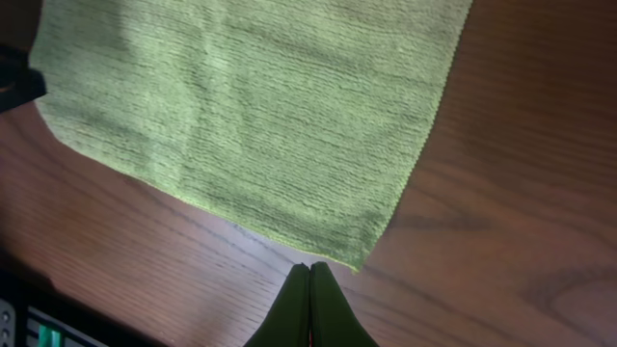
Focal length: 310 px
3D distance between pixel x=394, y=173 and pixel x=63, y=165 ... 281 mm
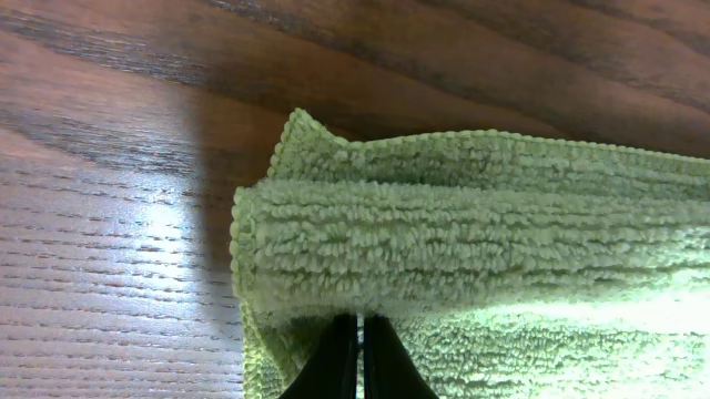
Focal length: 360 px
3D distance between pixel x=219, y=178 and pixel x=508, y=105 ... 67 mm
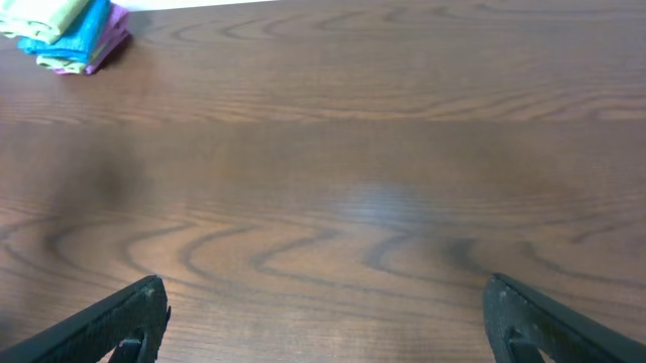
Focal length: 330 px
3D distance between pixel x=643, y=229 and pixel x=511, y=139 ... 166 mm
